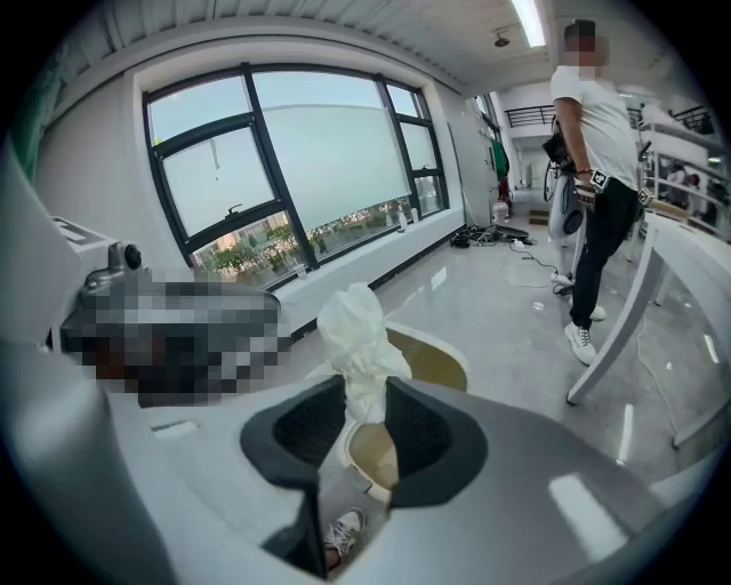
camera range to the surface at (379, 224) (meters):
2.03
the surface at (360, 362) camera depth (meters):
0.10
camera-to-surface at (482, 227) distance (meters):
2.22
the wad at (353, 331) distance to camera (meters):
0.10
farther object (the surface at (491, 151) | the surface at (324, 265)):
surface at (491, 151)
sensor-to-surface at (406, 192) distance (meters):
2.14
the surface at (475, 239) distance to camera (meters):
2.05
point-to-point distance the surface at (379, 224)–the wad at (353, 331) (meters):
2.12
